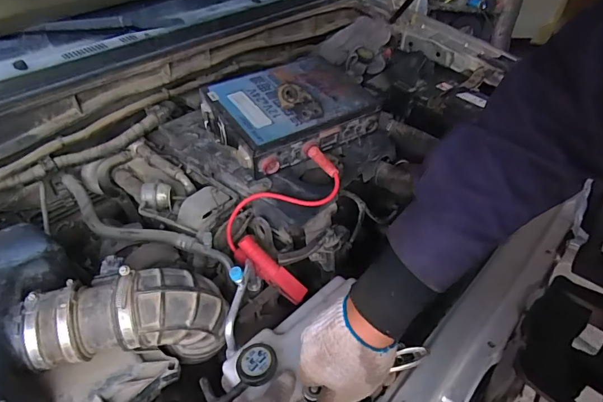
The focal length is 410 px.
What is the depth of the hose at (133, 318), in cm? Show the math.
Edges: (11, 321), (227, 311)
Actual size ≈ 27.4 cm
Size in the image = √((227 − 11)² + (321 − 311)²) = 216 px
Distance = focal length × actual size ÷ size in the image = 410 × 27.4 ÷ 216 = 52.0 cm
